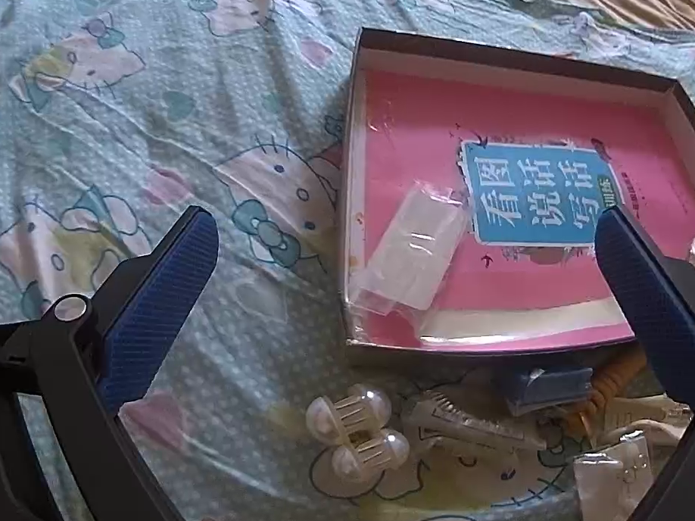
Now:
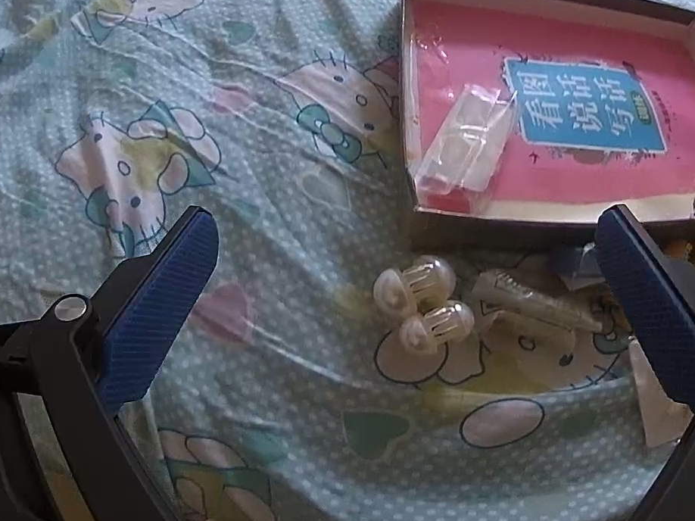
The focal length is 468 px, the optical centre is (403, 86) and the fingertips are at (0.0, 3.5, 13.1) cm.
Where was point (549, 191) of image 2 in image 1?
[501, 298]
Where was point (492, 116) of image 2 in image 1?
[441, 221]
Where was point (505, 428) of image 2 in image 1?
out of view
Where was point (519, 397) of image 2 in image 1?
[456, 514]
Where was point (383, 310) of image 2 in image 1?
[316, 437]
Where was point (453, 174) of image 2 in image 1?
[394, 290]
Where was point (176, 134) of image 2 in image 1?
[108, 228]
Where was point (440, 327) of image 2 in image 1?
[372, 460]
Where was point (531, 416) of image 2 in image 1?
out of view
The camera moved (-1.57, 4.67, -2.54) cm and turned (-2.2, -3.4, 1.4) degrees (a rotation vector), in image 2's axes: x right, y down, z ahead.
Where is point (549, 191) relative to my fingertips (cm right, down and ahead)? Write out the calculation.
Match in image 1: (501, 298)
Lens distortion: too large to triangulate
Depth by eye ≈ 27.2 cm
Right of the camera ≈ 9.0 cm
Down from the camera ≈ 6.5 cm
Offset = (right, down, depth) - fingertips = (9.0, 6.5, 27.2) - (0.0, 3.5, 13.1) = (9.0, 3.0, 14.1) cm
Would the fingertips close on that exact spot? no
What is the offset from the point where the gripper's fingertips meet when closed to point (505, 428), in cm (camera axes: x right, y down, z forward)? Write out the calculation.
Match in image 1: out of view, so can't triangulate
Depth by eye ≈ 16.6 cm
Right of the camera ≈ 4.6 cm
Down from the camera ≈ 15.5 cm
Offset = (right, down, depth) - fingertips = (4.6, 15.5, 16.6) - (0.0, 3.5, 13.1) = (4.6, 12.0, 3.5) cm
Would the fingertips close on that exact spot? no
